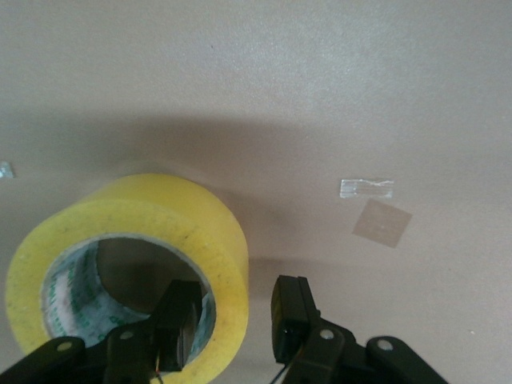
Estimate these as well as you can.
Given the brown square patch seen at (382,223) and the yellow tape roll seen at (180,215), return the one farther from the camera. The brown square patch sits farther back.
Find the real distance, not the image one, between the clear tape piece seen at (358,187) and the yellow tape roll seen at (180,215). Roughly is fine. approx 104 millimetres
